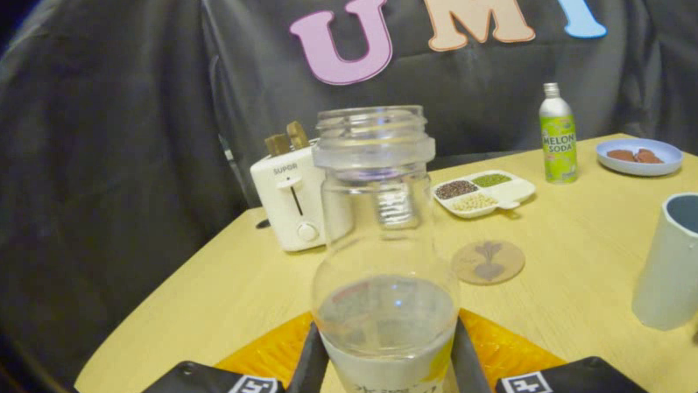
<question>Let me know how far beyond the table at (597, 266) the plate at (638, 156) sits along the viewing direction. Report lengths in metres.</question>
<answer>Approximately 0.130 m.</answer>
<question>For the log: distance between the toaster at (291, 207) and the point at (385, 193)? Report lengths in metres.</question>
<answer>Approximately 0.350 m.</answer>
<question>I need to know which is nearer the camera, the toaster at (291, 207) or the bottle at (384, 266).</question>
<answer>The bottle.</answer>
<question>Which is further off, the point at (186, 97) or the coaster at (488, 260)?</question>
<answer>The point at (186, 97).</answer>
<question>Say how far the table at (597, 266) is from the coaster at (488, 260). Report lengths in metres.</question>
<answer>Approximately 0.126 m.</answer>
